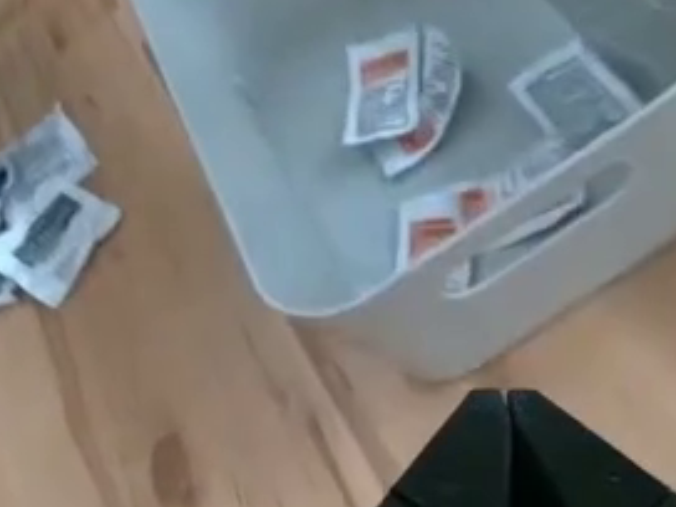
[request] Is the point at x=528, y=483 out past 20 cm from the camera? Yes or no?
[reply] No
